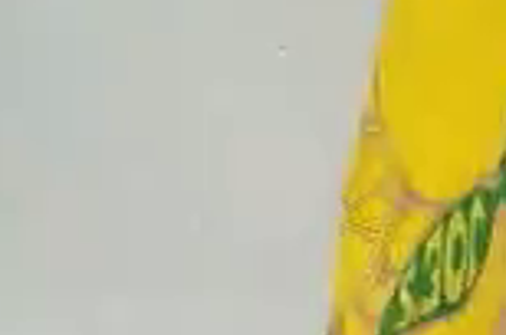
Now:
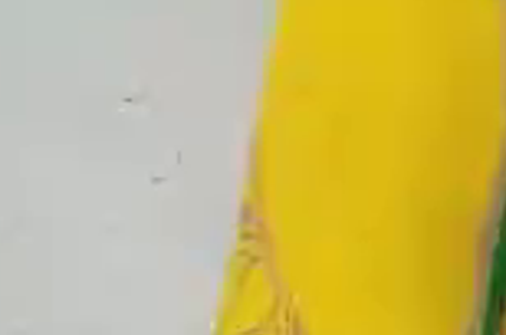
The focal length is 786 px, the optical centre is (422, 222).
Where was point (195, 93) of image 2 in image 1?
[330, 42]
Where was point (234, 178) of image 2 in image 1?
[353, 102]
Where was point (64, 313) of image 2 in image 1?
[230, 197]
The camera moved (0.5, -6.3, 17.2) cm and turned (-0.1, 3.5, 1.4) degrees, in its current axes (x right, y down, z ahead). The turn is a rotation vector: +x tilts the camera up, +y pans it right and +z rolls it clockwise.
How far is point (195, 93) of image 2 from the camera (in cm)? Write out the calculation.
Match in image 1: (330, 42)
Lens distortion: small
Without the rotation = (330, 42) rotated by (0.1, -3.5, -1.4) degrees = (276, 42)
Shift in x = 276 - 195 = 81 px
Pixels from centre = 276 - 422 = -146 px
Depth = (focal length × move right - pixels from centre × move ahead) / shift = (786 × 0.5 - (-146) × 17.2) / 81 = (393 - (-2511.2)) / 81 = 2904.2 / 81 = 35.9 cm
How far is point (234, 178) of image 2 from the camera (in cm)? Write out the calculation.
Match in image 1: (353, 102)
Lens distortion: small
Without the rotation = (353, 102) rotated by (0.1, -3.5, -1.4) degrees = (301, 102)
Shift in y = 102 - 178 = -76 px
Pixels from centre = 102 - 222 = -120 px
Depth = (focal length × move down - pixels from centre × move ahead) / shift = (786 × (-6.3) - (-120) × 17.2) / (-76) = (-4951.8 - (-2064)) / (-76) = -2887.8 / (-76) = 38.0 cm
